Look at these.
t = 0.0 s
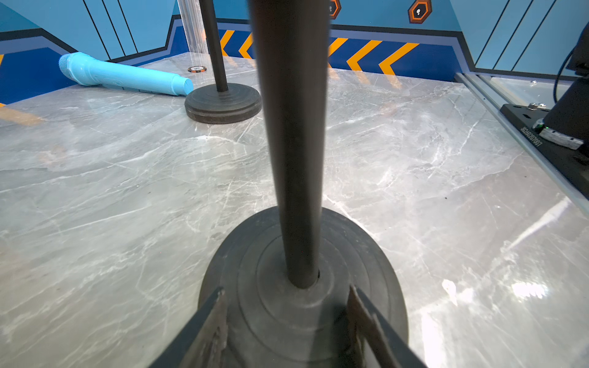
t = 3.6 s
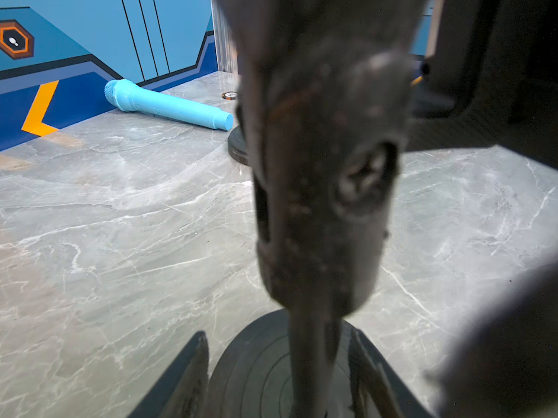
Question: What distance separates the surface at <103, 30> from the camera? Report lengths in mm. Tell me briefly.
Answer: I'd say 437 millimetres.

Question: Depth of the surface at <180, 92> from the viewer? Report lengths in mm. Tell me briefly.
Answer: 533 millimetres, roughly.

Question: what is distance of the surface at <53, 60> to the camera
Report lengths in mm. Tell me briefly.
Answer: It's about 388 millimetres away.

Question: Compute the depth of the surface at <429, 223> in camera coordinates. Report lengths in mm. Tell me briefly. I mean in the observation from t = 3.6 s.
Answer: Roughly 262 millimetres.

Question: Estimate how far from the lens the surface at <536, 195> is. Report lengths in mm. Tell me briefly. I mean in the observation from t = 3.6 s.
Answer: I'd say 301 millimetres.

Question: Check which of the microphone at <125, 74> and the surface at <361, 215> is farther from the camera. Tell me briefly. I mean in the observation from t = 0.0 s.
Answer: I think the microphone at <125, 74>.

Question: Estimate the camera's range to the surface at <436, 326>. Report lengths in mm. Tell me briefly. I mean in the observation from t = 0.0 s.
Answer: Somewhere near 114 millimetres.

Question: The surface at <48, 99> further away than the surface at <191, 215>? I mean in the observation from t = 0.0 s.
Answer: yes

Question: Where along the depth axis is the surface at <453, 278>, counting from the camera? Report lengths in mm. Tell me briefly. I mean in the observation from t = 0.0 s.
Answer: Somewhere near 133 millimetres.

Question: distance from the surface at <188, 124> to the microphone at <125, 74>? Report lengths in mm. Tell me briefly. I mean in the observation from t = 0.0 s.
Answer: Roughly 179 millimetres.

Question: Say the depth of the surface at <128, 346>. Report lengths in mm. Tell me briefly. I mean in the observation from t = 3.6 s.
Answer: Close to 169 millimetres.

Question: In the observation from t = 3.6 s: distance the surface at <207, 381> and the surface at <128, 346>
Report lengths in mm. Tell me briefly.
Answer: It comes to 121 millimetres.

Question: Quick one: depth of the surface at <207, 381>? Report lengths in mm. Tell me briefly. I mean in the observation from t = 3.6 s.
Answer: It's roughly 82 millimetres from the lens.

